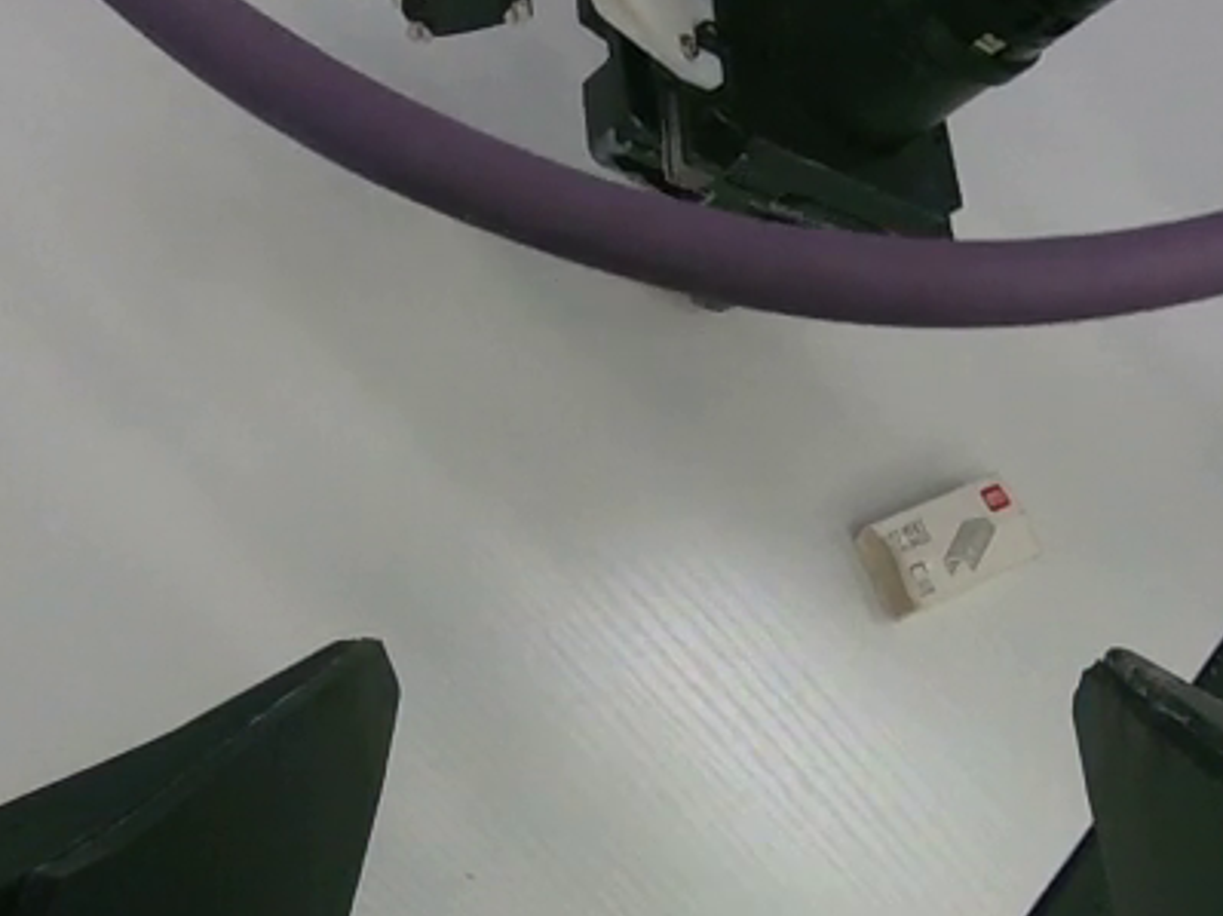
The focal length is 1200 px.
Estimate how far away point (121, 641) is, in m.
0.301
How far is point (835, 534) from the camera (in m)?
0.382
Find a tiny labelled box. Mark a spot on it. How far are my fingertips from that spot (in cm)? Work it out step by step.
Where the fingertips would meet: pixel (728, 680), depth ≈ 14.9 cm
Tiny labelled box: pixel (945, 546), depth ≈ 37.6 cm
Ahead = object depth - fingertip depth = 37.6 - 14.9 = 22.7 cm
Right of the fingertips ≈ 7.0 cm
Down from the fingertips ≈ -1.3 cm
Distance = sqrt(ahead^2 + right^2 + down^2) = sqrt(22.7^2 + 7.0^2 + (-1.3)^2) = 23.8 cm
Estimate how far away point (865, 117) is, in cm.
26.5
